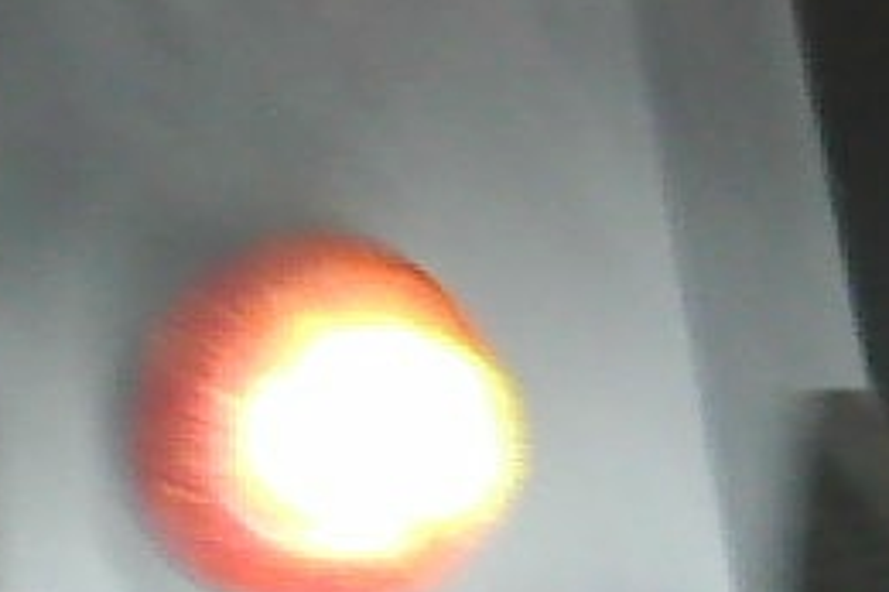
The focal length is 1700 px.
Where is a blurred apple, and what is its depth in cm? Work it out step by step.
Pixel: (326, 422)
Edge pixels: (165, 545), (470, 324)
Size in pixels = sqrt((470 - 165)^2 + (545 - 324)^2) = 377 px
Real size: about 7.4 cm
Depth = focal length * real size / size in pixels = 1700 * 7.4 / 377 = 33.4 cm
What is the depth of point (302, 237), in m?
0.417
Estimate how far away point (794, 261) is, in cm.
44.5
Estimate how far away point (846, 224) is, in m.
0.448
